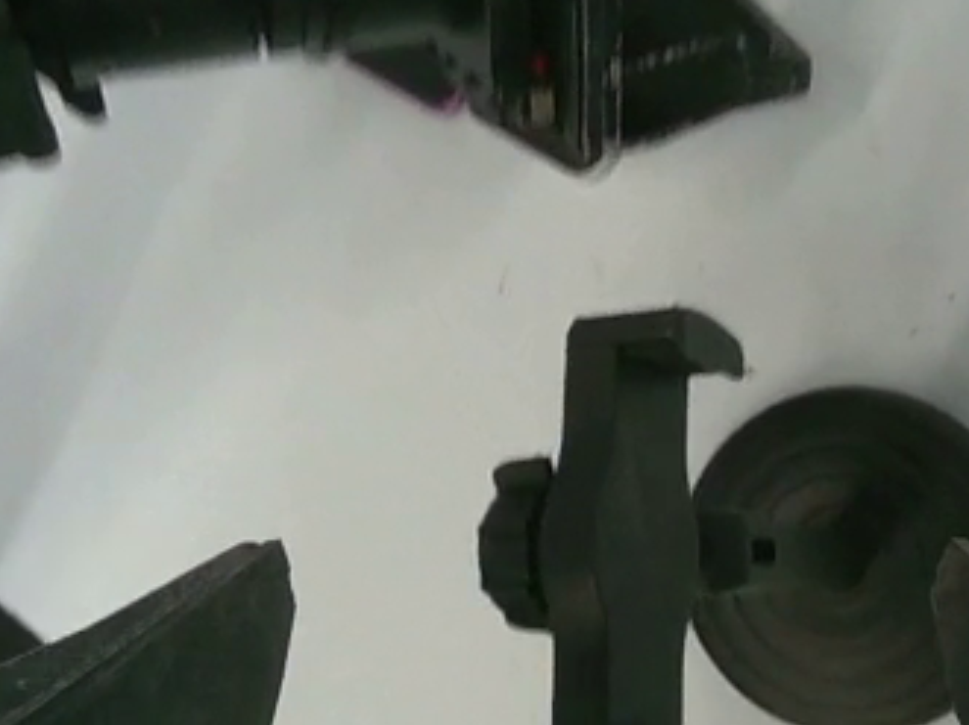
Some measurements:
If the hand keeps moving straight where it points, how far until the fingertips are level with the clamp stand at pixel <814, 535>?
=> 127 mm.
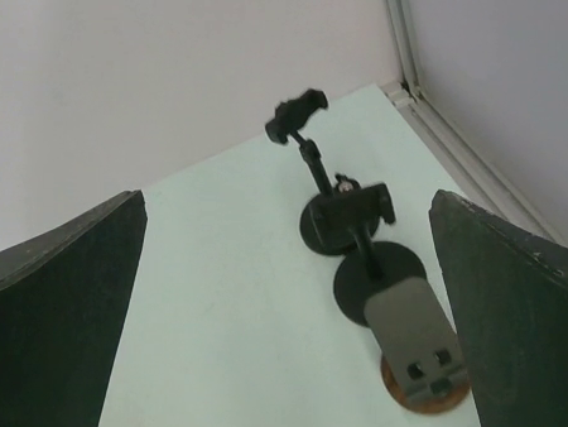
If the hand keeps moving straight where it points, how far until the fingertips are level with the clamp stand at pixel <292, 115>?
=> 292 mm.
